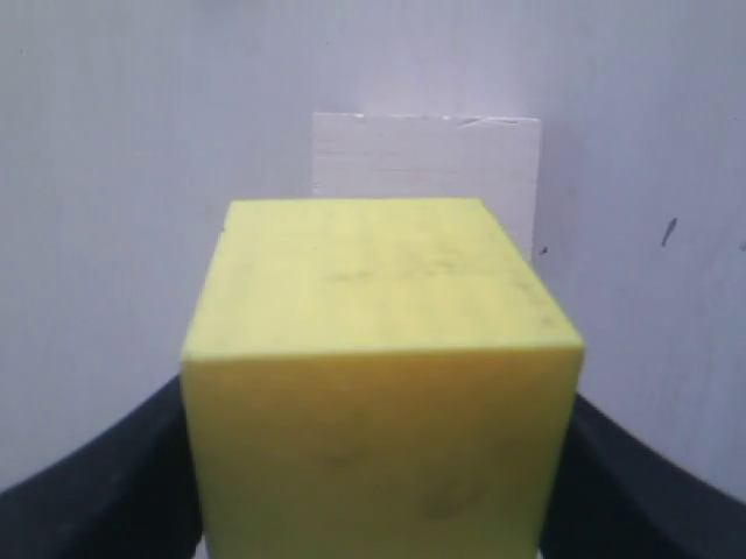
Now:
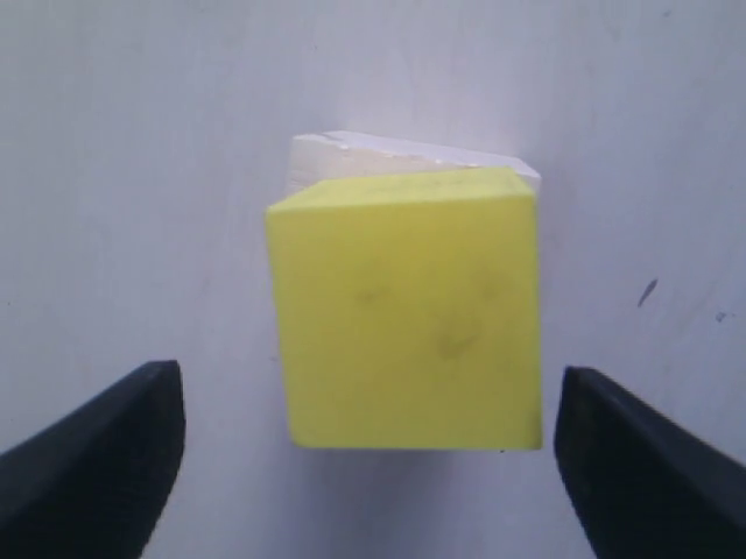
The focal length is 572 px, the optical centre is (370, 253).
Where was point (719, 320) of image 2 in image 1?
[743, 251]
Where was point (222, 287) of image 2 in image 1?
hidden
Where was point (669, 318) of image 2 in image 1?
[692, 255]
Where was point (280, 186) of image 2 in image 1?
[309, 175]
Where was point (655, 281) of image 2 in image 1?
[675, 219]
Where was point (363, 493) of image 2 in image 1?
hidden
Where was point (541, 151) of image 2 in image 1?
[547, 111]
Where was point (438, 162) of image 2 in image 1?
[446, 118]
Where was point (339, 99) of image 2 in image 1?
[354, 87]
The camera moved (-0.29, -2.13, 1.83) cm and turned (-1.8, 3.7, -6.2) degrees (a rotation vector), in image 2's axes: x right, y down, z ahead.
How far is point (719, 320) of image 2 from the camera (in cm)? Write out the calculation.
In image 1: (743, 251)
Lens distortion: small
Corrected for the turn = (743, 251) rotated by (1.8, -3.7, 6.2) degrees = (691, 270)
Shift in y = 270 − 320 = -50 px
Pixels from centre = 270 − 253 = 17 px
Depth = (focal length × move down − pixels from centre × move ahead) / shift = (572 × (-2.13) − 17 × 1.83) / (-50) = (-1218.36 − 31.11) / (-50) = -1249.47 / (-50) = 25.0 cm
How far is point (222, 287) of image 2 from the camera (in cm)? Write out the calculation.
In image 1: hidden, so can't triangulate
Estimated depth ≈ 28.4 cm
